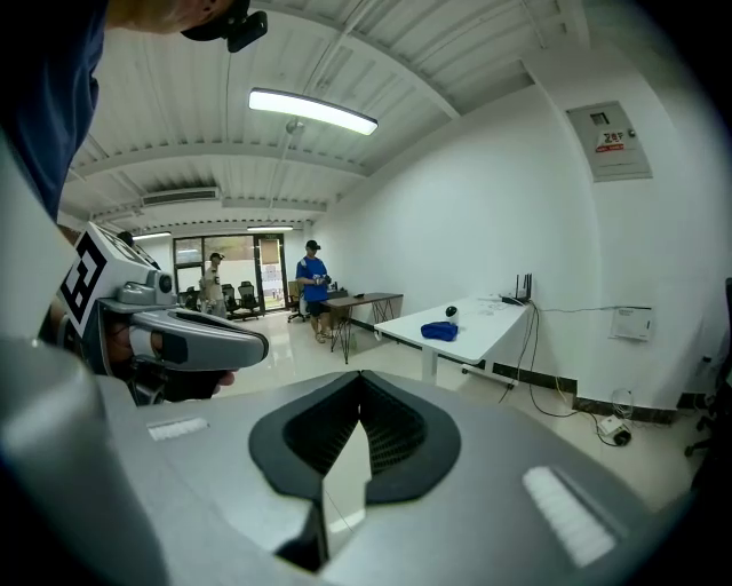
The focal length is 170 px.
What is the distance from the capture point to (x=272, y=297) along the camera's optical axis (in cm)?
451.1

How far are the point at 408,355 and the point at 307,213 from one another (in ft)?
13.272

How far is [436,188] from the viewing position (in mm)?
1640

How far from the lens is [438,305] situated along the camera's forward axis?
72.08 inches

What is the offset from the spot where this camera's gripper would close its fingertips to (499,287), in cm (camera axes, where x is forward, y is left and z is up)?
(118.4, -119.2, 5.5)

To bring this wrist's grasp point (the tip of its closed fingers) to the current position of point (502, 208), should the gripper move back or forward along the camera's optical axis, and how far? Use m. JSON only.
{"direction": "forward", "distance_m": 1.048}

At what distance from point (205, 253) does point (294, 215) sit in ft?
8.671

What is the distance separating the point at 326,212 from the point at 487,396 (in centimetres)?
427.8

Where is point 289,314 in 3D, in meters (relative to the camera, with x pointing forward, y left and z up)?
(4.408, 1.988, -0.702)

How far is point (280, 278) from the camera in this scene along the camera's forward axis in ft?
15.115

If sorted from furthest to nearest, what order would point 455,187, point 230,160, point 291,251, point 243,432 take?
1. point 291,251
2. point 230,160
3. point 455,187
4. point 243,432

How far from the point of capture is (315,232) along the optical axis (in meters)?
4.569

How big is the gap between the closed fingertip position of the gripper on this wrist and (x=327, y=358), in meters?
2.131

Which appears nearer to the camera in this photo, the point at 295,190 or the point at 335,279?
the point at 295,190

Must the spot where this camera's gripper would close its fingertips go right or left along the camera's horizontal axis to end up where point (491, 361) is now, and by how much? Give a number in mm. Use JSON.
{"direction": "right", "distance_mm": 1151}

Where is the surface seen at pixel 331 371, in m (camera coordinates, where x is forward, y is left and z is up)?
(1.727, 0.351, -0.892)

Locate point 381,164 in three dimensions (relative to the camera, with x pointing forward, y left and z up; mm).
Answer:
(2235, -259, 1833)

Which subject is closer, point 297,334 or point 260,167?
point 260,167

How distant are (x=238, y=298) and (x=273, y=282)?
1.087m

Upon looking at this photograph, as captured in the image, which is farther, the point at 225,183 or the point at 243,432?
the point at 225,183

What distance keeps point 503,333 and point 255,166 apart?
10.892 feet

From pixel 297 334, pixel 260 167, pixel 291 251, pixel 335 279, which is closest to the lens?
pixel 260 167

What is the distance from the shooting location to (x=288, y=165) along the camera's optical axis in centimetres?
218.8

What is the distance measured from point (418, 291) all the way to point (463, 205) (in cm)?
107.4

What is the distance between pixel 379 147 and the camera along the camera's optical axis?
2.005 meters

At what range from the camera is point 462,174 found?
4.510 ft

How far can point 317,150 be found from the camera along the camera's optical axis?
1980 millimetres
